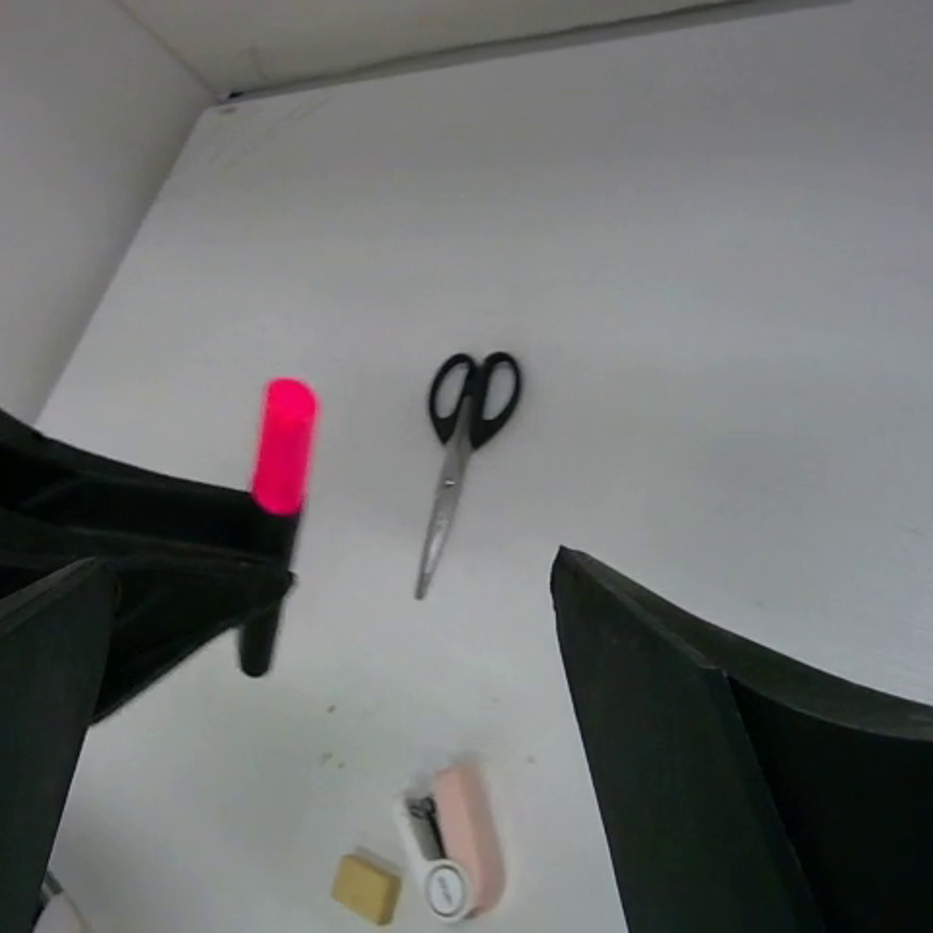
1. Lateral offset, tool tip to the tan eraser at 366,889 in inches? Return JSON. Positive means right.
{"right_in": 0.3}
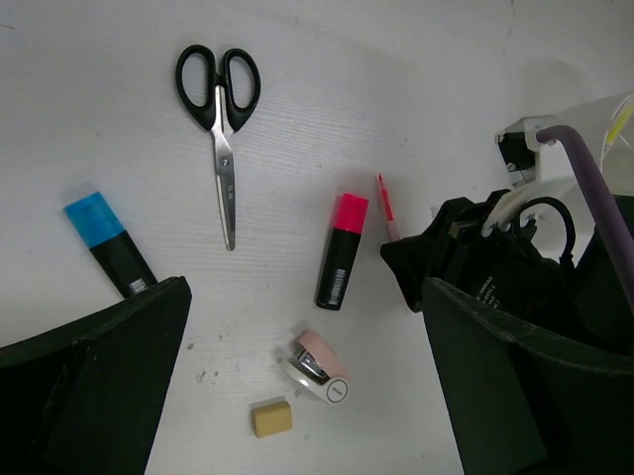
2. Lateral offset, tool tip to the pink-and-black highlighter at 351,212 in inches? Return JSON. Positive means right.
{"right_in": 1.3}
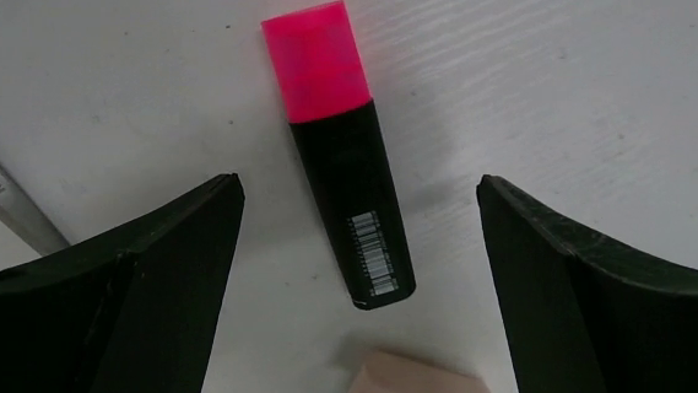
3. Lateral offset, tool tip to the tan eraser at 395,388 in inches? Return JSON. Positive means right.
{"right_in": 0.5}
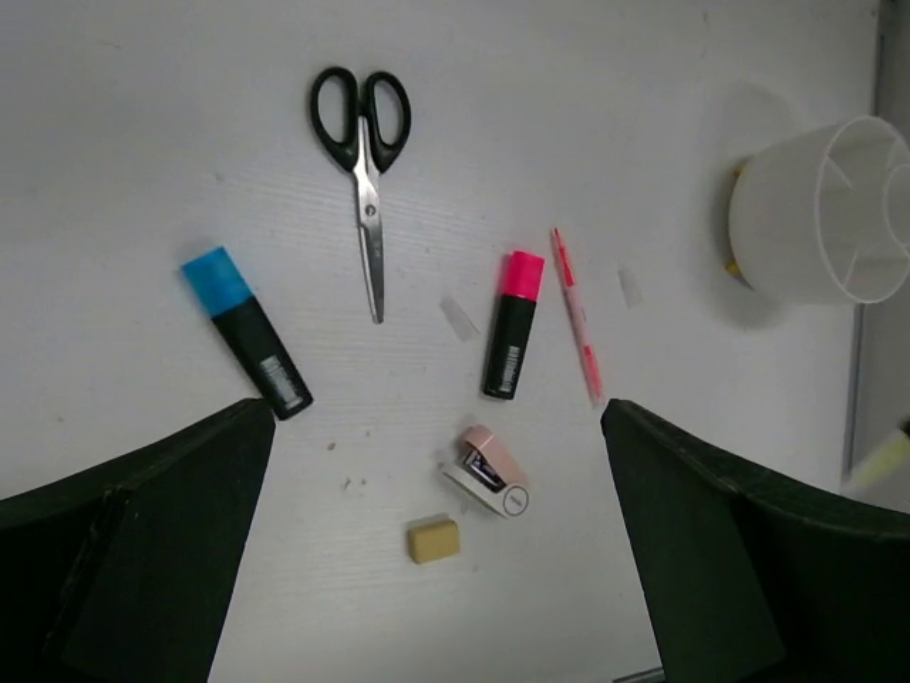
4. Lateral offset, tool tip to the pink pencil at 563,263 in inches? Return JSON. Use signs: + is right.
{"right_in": 3.4}
